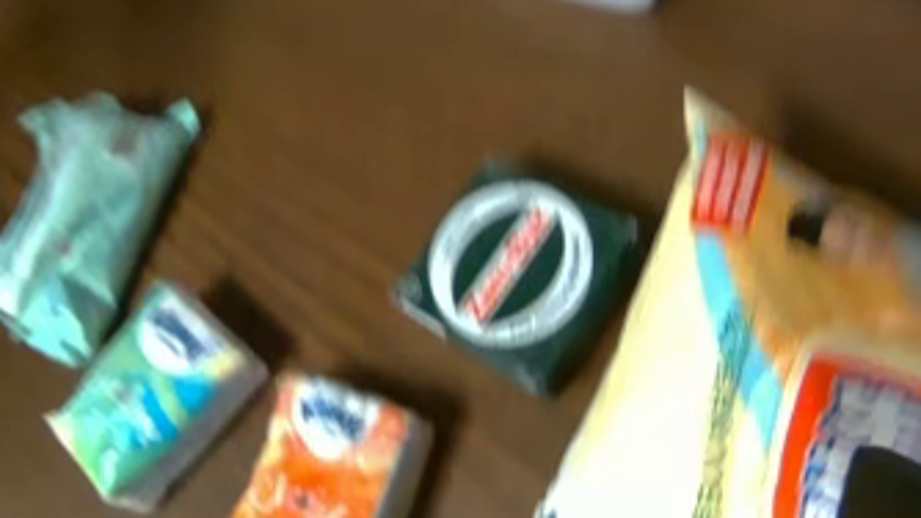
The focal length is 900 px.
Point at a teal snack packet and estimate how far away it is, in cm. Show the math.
Position in the image: (48, 274)
Endpoints: (14, 335), (118, 104)
Apparent size = sqrt((118 - 14)^2 + (335 - 104)^2) = 253 px
Real size ≈ 11.0 cm
Distance from the camera = focal length * real size / apparent size = 900 * 11.0 / 253 = 39.1 cm
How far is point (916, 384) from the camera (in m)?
0.21
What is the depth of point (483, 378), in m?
0.31
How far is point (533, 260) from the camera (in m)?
0.30
